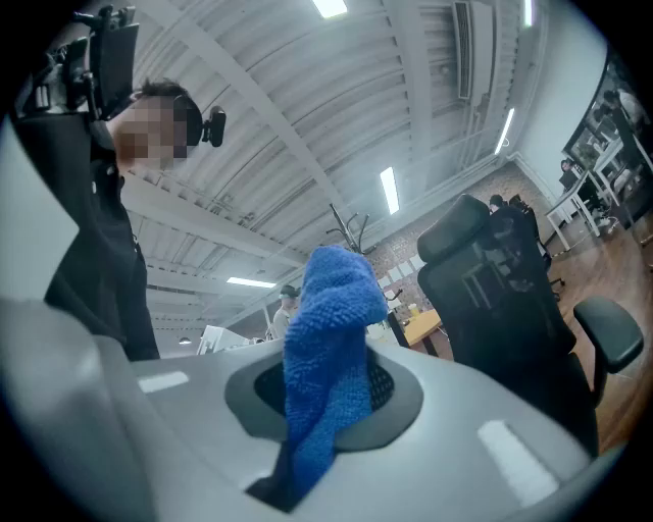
Input: Identify whichever of the spot at pixel column 245, row 260 and the spot at pixel column 286, row 206 lies farther from the camera.
Output: Probably the spot at pixel column 245, row 260.
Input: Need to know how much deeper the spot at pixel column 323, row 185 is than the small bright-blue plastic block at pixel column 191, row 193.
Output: This photo doesn't show any small bright-blue plastic block.
